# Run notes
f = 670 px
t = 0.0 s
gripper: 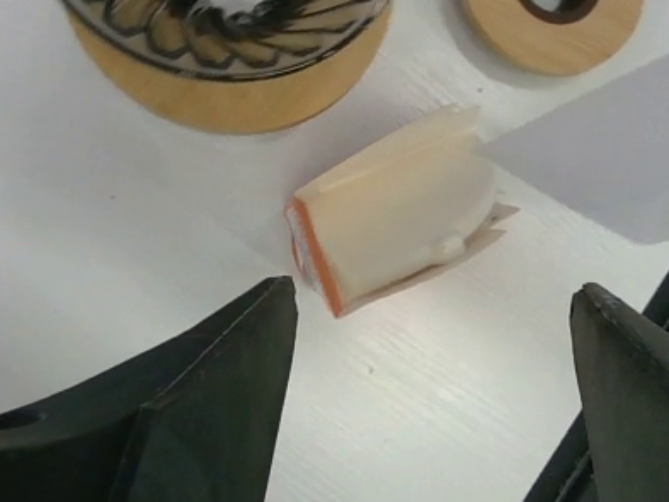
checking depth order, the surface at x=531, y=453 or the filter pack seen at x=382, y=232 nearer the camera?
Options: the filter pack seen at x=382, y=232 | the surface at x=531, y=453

the filter pack seen at x=382, y=232

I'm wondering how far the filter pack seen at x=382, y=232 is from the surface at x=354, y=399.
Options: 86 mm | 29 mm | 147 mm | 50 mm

147 mm

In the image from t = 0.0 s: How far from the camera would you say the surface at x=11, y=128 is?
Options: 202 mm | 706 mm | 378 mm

378 mm

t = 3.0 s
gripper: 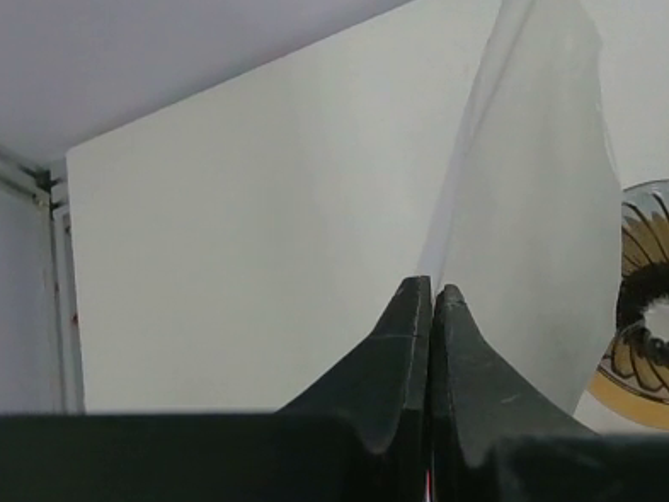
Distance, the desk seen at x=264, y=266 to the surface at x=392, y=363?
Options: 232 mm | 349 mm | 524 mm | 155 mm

524 mm

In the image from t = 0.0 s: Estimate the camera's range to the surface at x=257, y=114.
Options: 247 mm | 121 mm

247 mm

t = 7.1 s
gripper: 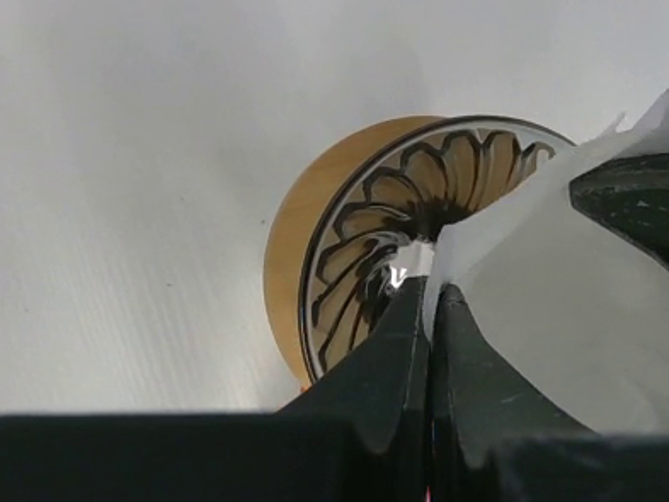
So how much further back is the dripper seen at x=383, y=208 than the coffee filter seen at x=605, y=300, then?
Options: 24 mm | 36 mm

36 mm

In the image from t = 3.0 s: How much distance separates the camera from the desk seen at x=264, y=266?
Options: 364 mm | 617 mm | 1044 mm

617 mm

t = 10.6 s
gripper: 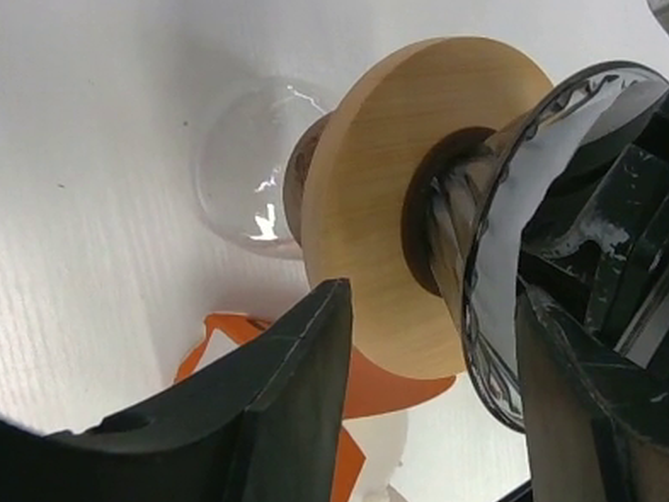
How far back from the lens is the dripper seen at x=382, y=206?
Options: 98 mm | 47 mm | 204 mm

204 mm

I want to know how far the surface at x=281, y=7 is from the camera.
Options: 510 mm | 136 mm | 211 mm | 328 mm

328 mm

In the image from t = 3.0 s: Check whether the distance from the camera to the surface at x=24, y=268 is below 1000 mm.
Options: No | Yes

Yes

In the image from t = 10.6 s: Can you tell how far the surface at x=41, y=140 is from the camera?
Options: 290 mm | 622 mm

290 mm

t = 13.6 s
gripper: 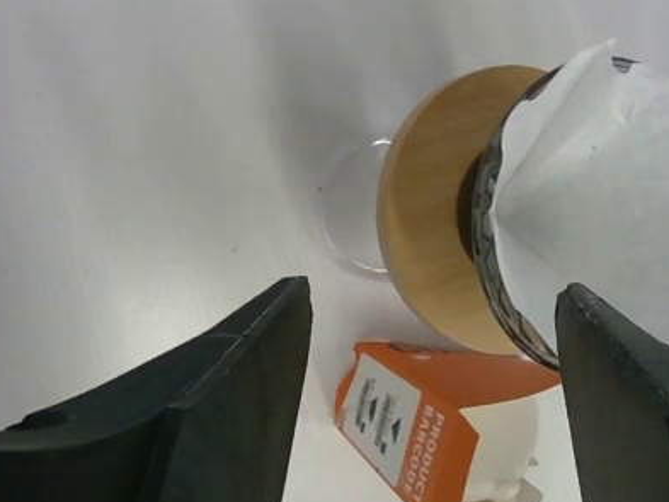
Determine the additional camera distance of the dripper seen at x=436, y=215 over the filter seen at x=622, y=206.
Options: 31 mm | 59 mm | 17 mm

59 mm

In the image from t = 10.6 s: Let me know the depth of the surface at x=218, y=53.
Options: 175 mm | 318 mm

318 mm

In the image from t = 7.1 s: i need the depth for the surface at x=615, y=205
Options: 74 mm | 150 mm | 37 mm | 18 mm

150 mm

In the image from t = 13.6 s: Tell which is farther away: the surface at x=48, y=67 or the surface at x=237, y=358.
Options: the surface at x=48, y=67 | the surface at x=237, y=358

the surface at x=48, y=67

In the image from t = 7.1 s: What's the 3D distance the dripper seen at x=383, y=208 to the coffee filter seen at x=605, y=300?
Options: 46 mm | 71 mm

71 mm

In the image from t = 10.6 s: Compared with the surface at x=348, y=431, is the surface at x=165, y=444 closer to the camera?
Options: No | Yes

Yes

